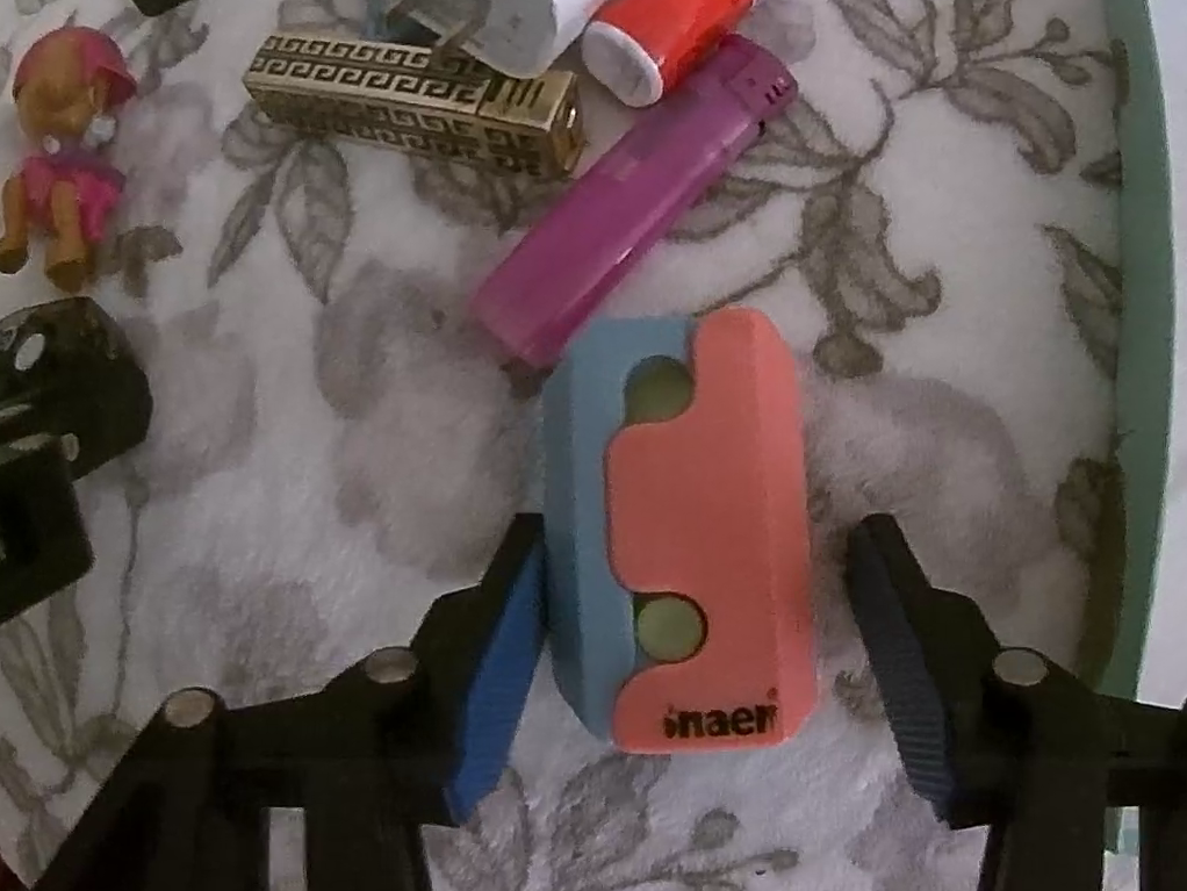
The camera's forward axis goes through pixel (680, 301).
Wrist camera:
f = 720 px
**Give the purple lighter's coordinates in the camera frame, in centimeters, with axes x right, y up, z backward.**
(-1.1, 2.7, -13.3)

